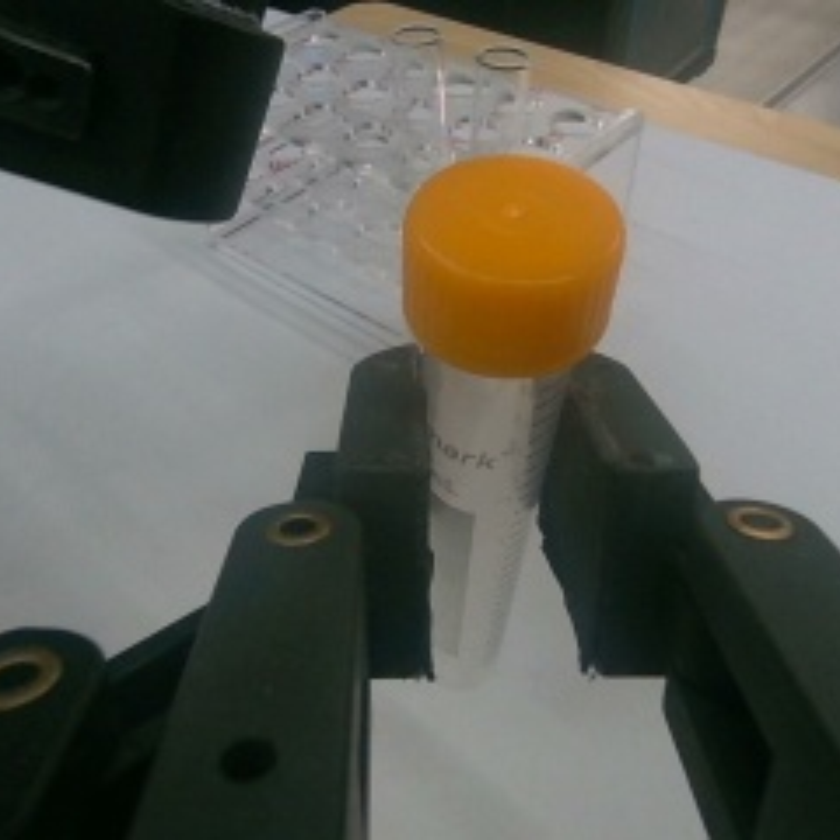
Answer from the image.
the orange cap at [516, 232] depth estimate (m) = 0.06
